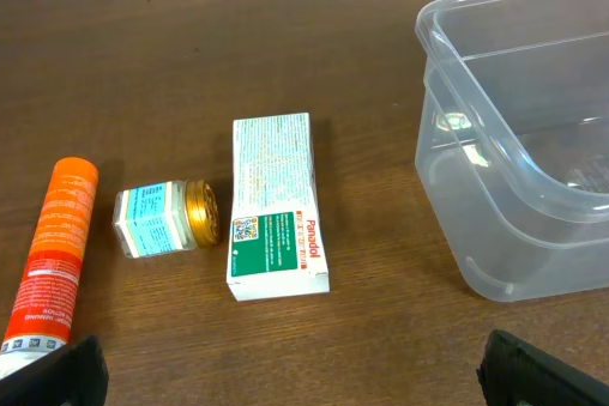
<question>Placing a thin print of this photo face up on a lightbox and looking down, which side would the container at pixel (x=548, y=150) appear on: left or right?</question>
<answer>right</answer>
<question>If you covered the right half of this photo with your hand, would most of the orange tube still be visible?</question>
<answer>yes</answer>
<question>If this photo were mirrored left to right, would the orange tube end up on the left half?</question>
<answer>no</answer>
